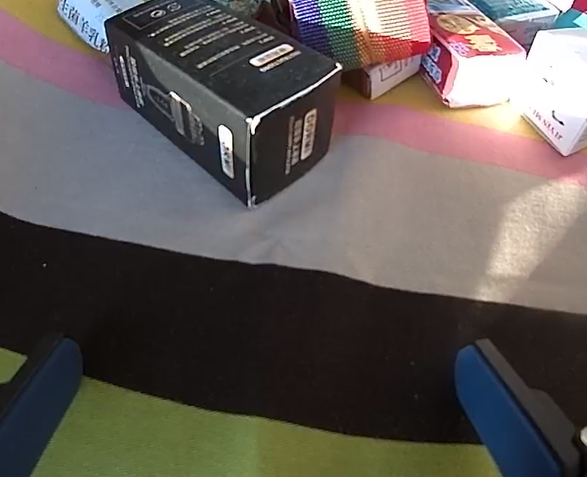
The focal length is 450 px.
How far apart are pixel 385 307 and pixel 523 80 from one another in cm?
11.5

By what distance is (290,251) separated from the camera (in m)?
0.129

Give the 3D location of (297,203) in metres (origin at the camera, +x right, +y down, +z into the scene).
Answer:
(0.001, -0.011, 0.139)

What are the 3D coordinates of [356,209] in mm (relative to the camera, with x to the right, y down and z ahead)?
(20, -9, 139)

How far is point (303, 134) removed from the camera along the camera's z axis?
123 millimetres

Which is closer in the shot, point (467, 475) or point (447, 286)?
point (467, 475)

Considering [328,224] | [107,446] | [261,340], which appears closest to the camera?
[107,446]

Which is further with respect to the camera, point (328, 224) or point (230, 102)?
point (328, 224)

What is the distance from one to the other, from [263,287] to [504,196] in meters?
0.092

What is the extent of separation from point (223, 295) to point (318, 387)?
0.036 m

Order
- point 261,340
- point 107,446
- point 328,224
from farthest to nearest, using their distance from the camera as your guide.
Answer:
point 328,224
point 261,340
point 107,446

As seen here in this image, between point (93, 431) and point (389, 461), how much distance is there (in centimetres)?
7.4

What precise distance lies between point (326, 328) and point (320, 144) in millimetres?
56

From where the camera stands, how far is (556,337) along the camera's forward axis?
116 millimetres

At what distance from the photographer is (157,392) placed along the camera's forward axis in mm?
103

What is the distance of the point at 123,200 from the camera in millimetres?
134

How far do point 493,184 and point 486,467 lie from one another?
0.097 m

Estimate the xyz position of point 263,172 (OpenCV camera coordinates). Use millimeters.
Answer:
(-8, -18, 122)

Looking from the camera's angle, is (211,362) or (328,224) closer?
(211,362)

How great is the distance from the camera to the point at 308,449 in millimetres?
98

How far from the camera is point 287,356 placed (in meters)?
0.112

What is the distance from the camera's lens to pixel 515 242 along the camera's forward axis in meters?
0.135

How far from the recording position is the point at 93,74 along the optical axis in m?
0.159
